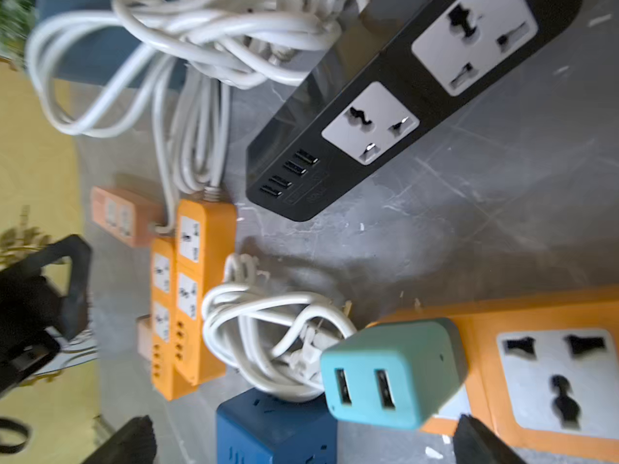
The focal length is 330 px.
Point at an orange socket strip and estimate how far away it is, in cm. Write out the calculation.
Location: (205, 220)
Opposite edges: (198, 384), (207, 202)
Size in pixels = sqrt((207 - 198)**2 + (384 - 202)**2) = 182 px
Actual size ~ 15.4 cm
Depth = focal length * actual size / size in pixels = 330 * 15.4 / 182 = 27.9 cm
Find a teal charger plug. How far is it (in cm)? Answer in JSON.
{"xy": [392, 372], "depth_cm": 11.0}
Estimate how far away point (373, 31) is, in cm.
13.2
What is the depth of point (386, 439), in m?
0.204
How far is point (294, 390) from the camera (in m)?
0.222
